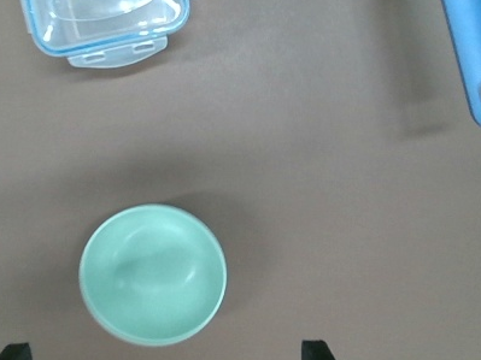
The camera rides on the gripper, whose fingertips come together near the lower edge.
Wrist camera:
(1) how far do I still have to push forward to be even with the green bowl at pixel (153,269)
Answer in metres. Digits only.
Solution: 0.305
(2) I need to center on the green bowl. Shift left or right?
Solution: left
